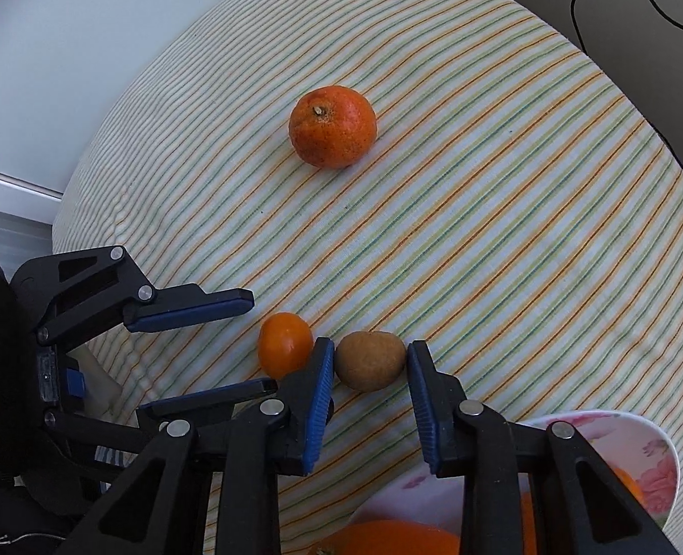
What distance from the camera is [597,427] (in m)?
0.080

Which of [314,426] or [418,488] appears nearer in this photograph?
[314,426]

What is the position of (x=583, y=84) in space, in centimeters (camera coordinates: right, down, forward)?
(12.2, -9.9, 9.8)

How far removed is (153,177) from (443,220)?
17.1cm

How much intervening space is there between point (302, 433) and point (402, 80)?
0.490 feet

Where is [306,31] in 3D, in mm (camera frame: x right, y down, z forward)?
(-25, -148, 143)

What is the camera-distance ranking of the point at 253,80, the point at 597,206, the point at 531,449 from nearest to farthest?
the point at 531,449 < the point at 597,206 < the point at 253,80

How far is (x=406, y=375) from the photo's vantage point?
0.117m

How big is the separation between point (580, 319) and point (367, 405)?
0.096 m

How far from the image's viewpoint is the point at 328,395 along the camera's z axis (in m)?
0.100

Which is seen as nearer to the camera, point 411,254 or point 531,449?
point 531,449

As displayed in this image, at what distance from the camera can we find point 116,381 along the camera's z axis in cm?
15.7

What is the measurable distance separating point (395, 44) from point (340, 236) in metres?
0.109

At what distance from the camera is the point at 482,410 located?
7.2cm

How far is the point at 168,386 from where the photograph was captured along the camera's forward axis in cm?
14.5

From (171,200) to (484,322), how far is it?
17.1 cm

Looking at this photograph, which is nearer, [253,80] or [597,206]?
[597,206]

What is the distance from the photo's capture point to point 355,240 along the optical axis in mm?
126

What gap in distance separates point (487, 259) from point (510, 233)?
0.014 meters

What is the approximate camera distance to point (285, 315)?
0.127 m

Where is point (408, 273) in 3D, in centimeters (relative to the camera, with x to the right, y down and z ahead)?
(2.6, -0.2, 11.9)

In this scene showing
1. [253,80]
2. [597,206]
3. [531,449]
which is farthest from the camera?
[253,80]

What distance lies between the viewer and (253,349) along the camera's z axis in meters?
0.134
